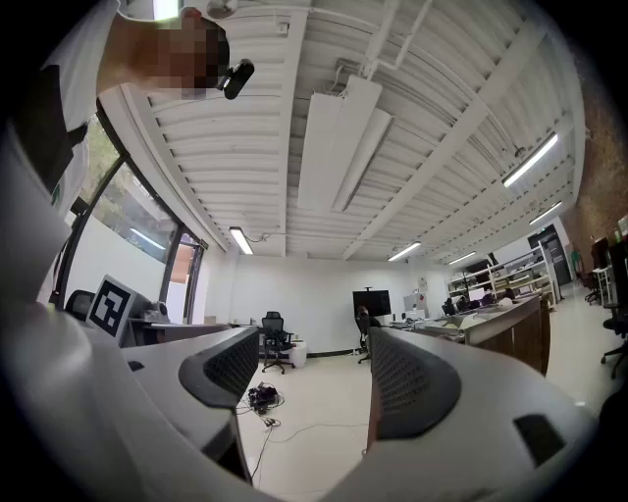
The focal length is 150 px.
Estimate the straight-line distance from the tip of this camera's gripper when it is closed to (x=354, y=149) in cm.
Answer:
157.8

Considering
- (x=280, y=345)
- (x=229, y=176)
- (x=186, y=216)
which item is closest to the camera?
(x=229, y=176)

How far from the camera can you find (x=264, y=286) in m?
3.750

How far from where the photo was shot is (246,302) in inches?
137.20

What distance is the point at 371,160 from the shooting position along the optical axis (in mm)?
1342

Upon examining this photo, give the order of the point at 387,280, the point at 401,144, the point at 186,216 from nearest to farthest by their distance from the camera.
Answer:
the point at 401,144 < the point at 186,216 < the point at 387,280

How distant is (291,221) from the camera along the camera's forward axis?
2931 millimetres

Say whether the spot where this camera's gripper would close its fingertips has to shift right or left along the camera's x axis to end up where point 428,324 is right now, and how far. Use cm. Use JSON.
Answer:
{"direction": "right", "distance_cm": 68.4}

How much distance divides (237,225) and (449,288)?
23.213ft

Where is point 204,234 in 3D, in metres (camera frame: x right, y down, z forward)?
(-2.421, -0.398, 2.713)

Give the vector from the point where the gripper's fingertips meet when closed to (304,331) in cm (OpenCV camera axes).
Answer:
(-31.2, 197.1, 341.1)

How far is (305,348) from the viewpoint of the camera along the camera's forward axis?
2.968 meters

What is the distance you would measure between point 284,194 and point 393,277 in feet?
14.924

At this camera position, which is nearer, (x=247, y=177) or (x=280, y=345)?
(x=247, y=177)

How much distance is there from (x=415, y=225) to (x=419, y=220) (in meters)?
0.240

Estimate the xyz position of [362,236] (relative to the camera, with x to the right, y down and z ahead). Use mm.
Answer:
(1081, -392, 3406)

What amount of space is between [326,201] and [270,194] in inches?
36.80

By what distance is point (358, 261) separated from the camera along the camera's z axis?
473.2 cm

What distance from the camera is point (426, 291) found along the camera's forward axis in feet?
14.266

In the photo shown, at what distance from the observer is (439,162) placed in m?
1.358

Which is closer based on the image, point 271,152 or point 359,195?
point 271,152

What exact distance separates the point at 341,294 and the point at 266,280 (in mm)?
2157

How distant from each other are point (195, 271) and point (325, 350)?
3.692 metres

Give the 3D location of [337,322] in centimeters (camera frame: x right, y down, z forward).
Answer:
(54.5, 188.5, 379.6)

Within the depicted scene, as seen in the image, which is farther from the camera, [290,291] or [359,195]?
[290,291]

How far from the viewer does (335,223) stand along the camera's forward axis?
3022 millimetres

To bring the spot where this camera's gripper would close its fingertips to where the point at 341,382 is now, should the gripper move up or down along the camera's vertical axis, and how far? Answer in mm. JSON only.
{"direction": "down", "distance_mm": 2140}
